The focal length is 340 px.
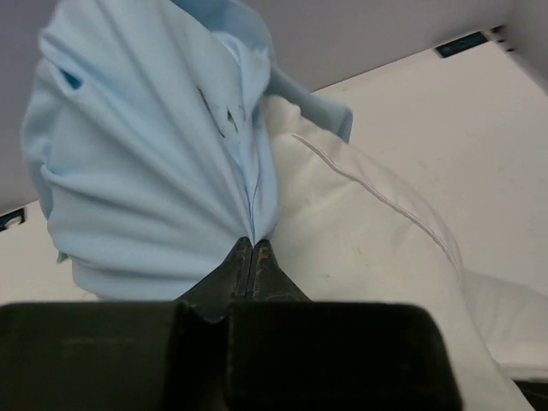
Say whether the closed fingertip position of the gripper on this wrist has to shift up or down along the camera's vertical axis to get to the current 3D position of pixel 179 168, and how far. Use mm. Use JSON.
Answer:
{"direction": "up", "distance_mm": 37}

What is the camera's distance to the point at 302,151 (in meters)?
0.214

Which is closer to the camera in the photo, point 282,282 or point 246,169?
point 282,282

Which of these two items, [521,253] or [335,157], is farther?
[521,253]

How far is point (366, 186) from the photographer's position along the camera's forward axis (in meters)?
0.211

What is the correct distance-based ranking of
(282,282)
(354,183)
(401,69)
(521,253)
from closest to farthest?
(282,282) → (354,183) → (521,253) → (401,69)

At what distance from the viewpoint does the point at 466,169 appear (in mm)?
564

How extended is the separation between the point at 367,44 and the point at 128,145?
1.887 ft

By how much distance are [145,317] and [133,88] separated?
0.169m

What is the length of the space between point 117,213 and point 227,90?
0.293ft

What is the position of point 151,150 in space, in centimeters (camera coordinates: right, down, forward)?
(-5.8, -2.9, 16.9)

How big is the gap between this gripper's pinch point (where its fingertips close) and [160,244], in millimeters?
60

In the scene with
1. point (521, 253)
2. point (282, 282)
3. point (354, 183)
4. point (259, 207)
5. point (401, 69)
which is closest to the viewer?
point (282, 282)

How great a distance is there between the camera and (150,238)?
0.591ft

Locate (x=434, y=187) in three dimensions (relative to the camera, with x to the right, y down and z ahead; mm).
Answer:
(279, -36, 558)

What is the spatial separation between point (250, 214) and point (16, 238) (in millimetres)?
652

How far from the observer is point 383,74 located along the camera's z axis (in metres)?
0.665

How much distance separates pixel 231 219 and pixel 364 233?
0.085m

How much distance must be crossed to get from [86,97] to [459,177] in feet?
1.861

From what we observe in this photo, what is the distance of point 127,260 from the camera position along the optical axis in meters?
0.181

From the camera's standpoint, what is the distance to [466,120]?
1.979ft

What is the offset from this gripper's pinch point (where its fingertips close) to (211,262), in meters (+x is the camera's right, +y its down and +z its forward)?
(-0.023, 0.011, 0.022)

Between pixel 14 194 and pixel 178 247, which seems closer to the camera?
pixel 178 247

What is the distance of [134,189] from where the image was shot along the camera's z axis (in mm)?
177

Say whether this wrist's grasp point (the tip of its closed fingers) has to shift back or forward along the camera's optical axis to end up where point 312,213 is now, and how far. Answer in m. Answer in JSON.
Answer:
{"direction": "forward", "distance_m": 0.056}

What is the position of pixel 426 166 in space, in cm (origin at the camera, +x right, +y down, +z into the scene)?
(27.4, -7.3, 57.5)

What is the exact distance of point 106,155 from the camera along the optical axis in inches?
7.15
